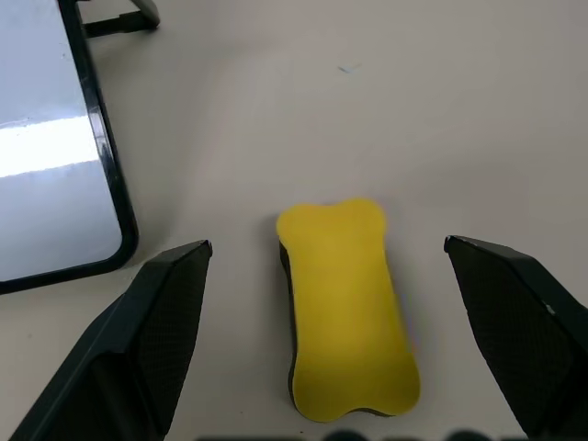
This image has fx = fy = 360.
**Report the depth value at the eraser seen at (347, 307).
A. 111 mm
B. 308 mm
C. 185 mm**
A. 111 mm

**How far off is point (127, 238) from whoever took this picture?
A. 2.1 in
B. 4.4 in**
B. 4.4 in

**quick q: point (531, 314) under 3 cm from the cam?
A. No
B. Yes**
A. No

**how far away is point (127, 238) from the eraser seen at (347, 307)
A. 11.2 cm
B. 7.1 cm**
B. 7.1 cm

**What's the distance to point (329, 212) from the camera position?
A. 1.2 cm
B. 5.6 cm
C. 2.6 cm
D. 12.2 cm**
D. 12.2 cm

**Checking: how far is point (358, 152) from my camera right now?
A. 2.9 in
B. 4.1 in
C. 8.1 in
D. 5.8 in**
D. 5.8 in

